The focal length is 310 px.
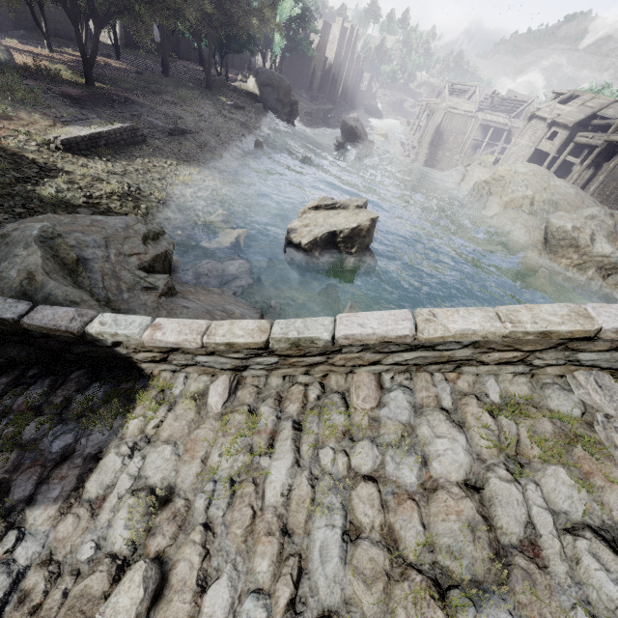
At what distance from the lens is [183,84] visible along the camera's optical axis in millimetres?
23781

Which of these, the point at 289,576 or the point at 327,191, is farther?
the point at 327,191

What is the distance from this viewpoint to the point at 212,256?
32.0 feet

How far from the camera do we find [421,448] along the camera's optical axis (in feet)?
8.53

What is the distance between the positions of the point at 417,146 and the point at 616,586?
2254 inches

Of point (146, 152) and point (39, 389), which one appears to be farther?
point (146, 152)

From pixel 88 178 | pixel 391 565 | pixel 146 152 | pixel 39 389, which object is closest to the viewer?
pixel 391 565

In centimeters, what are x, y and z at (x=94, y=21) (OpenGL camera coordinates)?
(-972, 1299, -1398)

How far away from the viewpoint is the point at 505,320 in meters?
2.71

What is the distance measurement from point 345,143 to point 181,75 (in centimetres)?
1675

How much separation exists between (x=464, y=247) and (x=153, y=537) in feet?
65.1

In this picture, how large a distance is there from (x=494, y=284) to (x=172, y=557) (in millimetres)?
16993

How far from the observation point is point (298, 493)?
2.51 metres

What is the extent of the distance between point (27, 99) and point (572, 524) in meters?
16.9

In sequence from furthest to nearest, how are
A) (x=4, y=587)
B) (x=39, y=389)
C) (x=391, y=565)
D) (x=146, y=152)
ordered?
(x=146, y=152), (x=39, y=389), (x=4, y=587), (x=391, y=565)

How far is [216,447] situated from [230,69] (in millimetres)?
65581

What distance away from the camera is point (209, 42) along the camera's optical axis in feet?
80.1

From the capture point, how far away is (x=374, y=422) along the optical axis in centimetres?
287

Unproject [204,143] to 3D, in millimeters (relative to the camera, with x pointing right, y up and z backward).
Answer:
(-5327, 8420, -15711)

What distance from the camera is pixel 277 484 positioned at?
8.54ft

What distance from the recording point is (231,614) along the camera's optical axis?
6.61 ft

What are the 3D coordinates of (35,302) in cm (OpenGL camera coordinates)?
(-350, 8, -395)
